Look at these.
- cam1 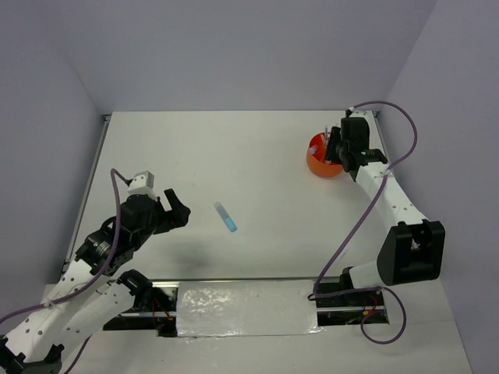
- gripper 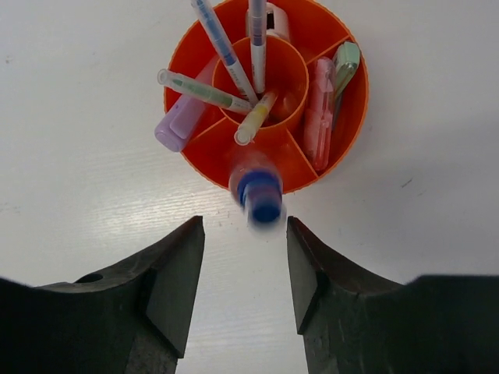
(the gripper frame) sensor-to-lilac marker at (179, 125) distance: 211 millimetres
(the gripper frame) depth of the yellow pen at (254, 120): 178 millimetres
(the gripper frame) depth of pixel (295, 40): 244 millimetres
